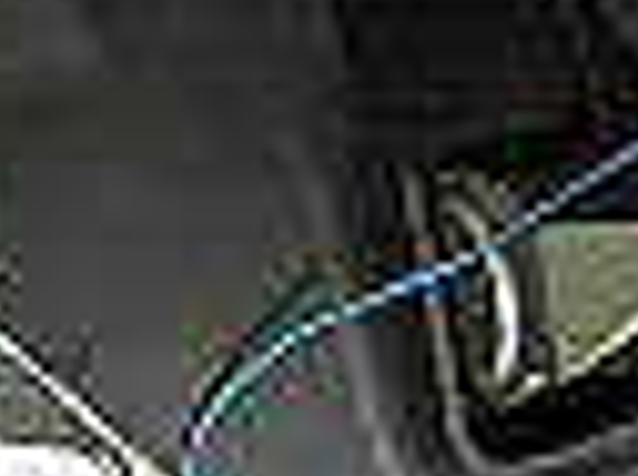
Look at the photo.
How far from the camera would you say point (65, 339) is? Reply in plain English.
About 17.7 in.
Work out whether point (531, 65) or point (258, 177) is the more distant one. Reply in plain English.
Farther: point (531, 65)
is point (156, 45) closer than 34 in to the camera
Answer yes or no.
Yes
What distance is point (25, 207) from the camera at? Reply in plain English.
It's 17.7 in away.
In this picture, how far from the camera is point (298, 55)? Reply in plain English.
Approximately 19.5 in.
Find the distance between point (227, 156) and the camera. Reply in plain English.
Its depth is about 18.9 in.
